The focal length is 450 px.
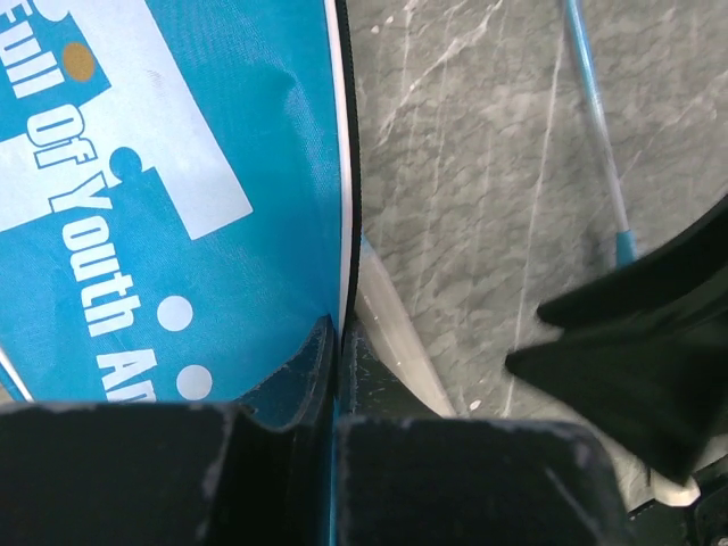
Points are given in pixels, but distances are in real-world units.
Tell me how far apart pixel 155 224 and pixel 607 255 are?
28.8cm

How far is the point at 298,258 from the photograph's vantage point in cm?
15.0

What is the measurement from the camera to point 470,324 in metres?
0.273

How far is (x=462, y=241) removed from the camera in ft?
0.877

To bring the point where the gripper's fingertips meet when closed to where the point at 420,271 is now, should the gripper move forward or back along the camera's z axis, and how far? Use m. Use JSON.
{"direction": "forward", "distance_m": 0.109}

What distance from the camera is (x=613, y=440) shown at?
0.179 meters

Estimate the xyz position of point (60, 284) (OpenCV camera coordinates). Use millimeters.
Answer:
(-116, 3, 169)

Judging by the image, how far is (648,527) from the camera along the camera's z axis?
1.116ft

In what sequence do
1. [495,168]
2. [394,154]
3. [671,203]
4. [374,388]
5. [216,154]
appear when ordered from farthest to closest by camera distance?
1. [671,203]
2. [495,168]
3. [394,154]
4. [216,154]
5. [374,388]

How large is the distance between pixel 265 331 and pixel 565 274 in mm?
223

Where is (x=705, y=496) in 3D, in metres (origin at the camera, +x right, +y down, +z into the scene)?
(0.278, 0.179, 0.357)

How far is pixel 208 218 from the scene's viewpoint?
0.157 metres

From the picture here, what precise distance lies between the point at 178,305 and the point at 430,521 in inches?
5.97

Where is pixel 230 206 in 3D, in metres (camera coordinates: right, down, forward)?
(-0.046, -0.024, 0.155)

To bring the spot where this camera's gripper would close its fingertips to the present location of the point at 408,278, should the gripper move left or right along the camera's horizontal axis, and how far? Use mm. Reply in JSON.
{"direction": "right", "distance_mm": 33}

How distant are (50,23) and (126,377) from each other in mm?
132

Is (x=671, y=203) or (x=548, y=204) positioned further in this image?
(x=671, y=203)

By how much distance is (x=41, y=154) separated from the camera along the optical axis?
0.163 meters

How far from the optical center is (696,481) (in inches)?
14.20

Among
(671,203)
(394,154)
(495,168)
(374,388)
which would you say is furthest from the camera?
(671,203)

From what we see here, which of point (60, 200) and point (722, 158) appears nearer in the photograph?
point (60, 200)

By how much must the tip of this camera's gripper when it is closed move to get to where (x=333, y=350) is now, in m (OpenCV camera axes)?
(-0.001, 0.002, -0.034)

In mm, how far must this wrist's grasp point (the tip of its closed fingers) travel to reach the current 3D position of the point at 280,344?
23

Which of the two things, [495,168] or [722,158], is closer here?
[495,168]

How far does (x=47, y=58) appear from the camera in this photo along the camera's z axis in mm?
160

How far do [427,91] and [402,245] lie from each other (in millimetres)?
89

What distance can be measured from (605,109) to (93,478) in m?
0.350
